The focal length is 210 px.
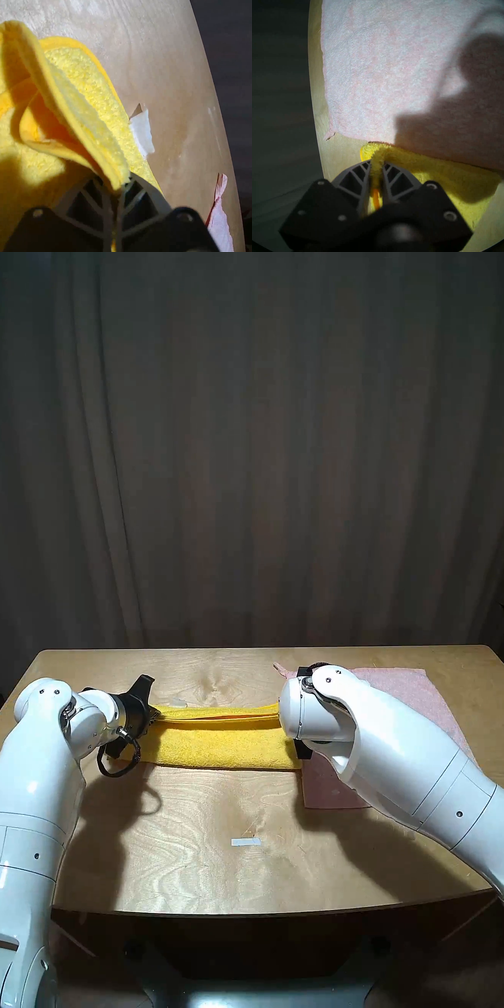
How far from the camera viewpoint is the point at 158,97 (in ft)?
0.707

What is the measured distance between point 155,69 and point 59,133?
135mm

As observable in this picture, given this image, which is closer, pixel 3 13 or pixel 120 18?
pixel 3 13

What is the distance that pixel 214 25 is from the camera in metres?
0.764

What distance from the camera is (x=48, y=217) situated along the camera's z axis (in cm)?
7.7

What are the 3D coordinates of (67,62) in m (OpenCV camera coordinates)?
(-0.035, -0.038, 0.121)

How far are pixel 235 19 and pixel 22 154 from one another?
85.5 centimetres

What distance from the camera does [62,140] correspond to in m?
0.108

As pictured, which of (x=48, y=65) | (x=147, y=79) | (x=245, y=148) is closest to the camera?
(x=48, y=65)

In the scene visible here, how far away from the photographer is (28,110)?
100 mm

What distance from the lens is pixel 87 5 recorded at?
143 mm

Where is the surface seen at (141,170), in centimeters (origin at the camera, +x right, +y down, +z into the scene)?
(1.3, 3.7, 17.7)

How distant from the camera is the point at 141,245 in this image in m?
0.065

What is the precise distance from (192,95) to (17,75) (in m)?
0.225

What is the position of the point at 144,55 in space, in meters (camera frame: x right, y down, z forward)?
(0.018, -0.067, 0.196)

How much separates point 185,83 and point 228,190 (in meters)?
0.271

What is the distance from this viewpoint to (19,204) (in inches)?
3.97

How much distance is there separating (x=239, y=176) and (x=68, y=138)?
1.301 m

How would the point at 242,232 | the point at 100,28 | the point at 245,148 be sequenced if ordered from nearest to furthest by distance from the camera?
the point at 100,28 → the point at 242,232 → the point at 245,148

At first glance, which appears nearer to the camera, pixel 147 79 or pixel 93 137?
pixel 93 137

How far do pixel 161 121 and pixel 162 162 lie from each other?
43 mm

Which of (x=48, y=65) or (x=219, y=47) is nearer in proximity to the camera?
(x=48, y=65)

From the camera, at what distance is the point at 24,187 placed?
10.3cm
